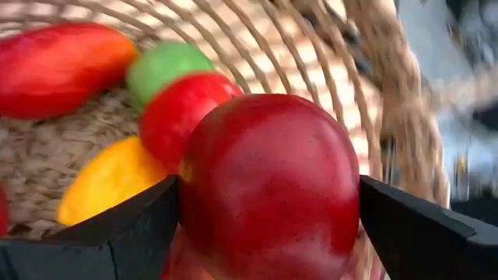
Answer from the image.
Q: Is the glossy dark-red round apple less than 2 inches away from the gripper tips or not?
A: yes
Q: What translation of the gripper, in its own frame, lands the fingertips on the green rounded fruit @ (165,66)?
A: left: 3.0 inches, up: 1.6 inches and forward: 4.6 inches
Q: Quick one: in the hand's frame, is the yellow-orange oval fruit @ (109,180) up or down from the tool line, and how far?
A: down: 1.2 inches
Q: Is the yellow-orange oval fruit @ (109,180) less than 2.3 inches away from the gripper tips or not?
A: no
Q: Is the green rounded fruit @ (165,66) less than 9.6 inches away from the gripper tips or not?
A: yes
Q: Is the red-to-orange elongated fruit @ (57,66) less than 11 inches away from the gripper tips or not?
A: yes
